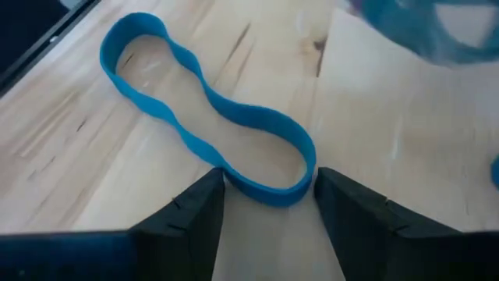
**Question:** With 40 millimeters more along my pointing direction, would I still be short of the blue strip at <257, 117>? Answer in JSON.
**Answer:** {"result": false}

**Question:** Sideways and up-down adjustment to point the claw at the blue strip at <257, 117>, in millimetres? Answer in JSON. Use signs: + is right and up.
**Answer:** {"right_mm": -6, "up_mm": 24}

